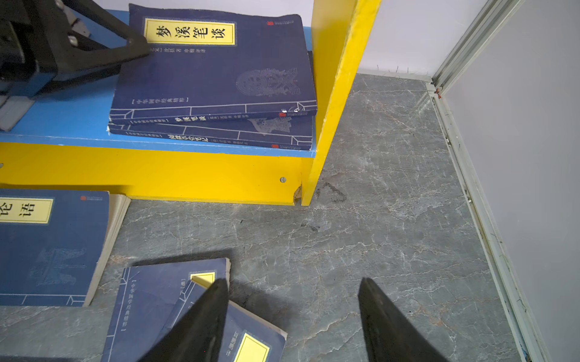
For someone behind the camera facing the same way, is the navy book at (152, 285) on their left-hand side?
Yes.
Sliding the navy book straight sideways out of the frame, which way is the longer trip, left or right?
Right.
